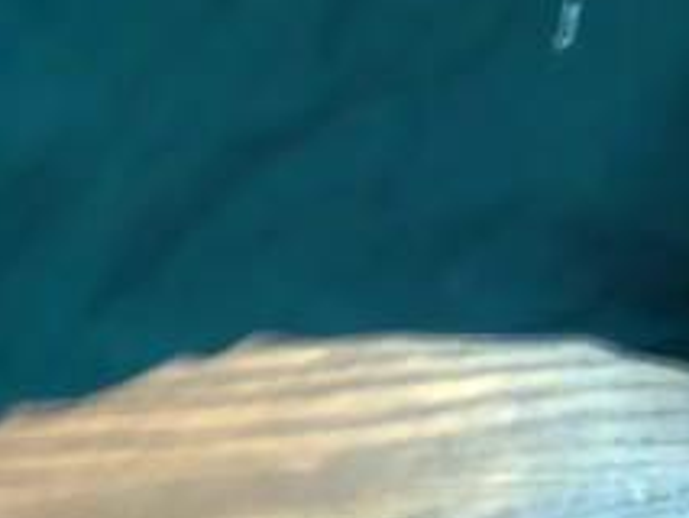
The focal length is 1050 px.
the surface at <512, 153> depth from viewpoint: 22 cm
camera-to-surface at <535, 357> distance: 24 cm
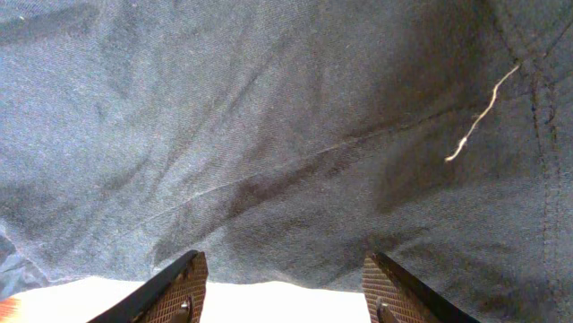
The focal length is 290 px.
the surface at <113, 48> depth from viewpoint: 12 cm
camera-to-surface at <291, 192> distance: 12 cm
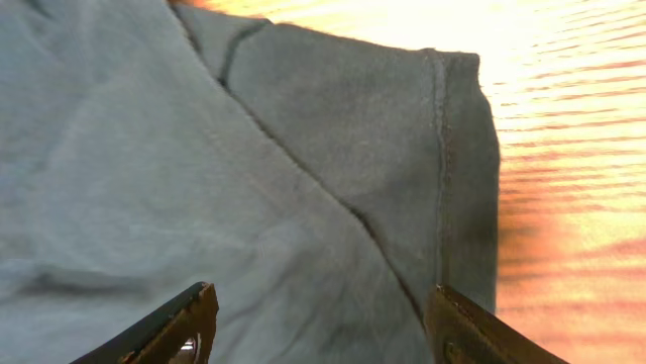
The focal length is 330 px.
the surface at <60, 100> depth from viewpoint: 20 cm
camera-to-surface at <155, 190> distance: 18 cm
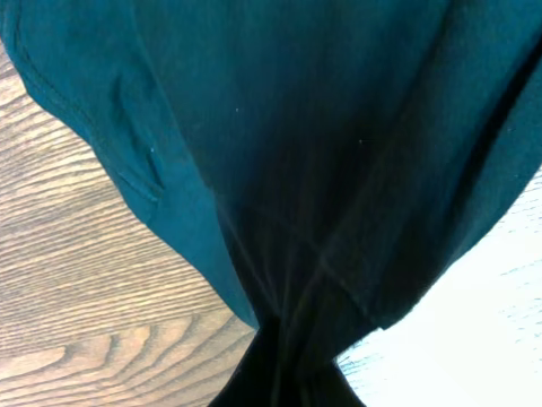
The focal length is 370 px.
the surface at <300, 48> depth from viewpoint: 17 cm
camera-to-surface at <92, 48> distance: 19 cm
